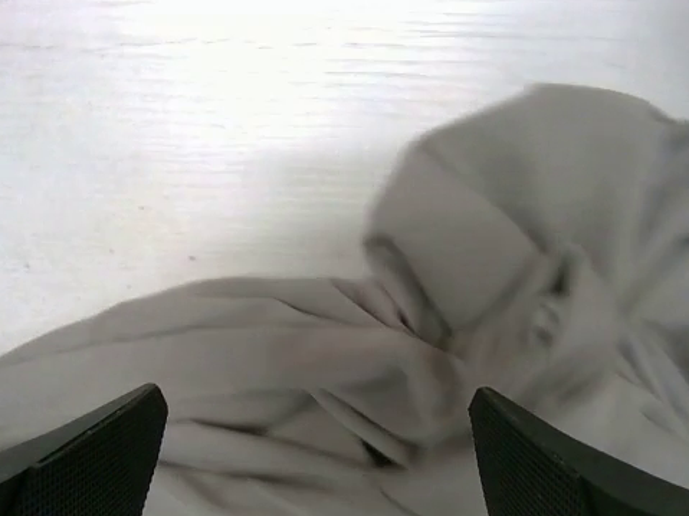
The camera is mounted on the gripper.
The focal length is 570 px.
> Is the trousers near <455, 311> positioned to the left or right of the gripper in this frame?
Looks like right.
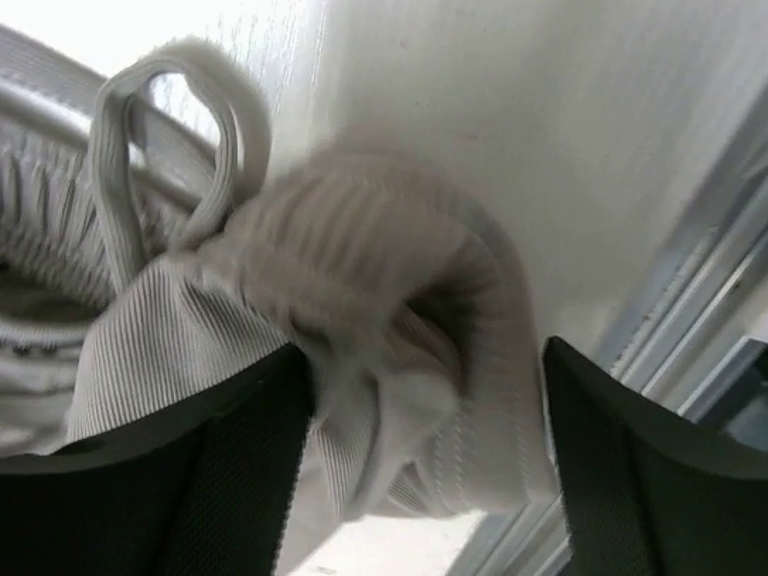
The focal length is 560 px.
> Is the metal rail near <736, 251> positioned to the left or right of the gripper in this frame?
Looks like right.
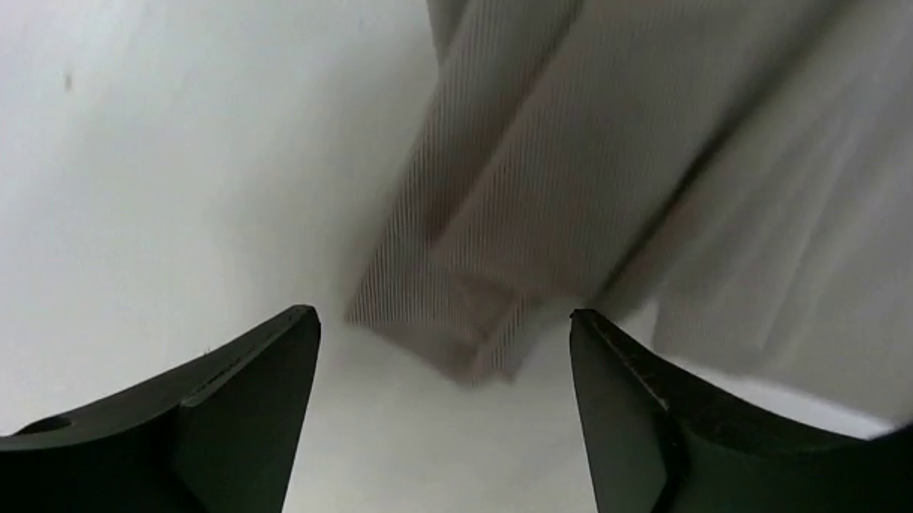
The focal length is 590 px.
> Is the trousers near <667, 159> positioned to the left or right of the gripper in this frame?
Looks like right.
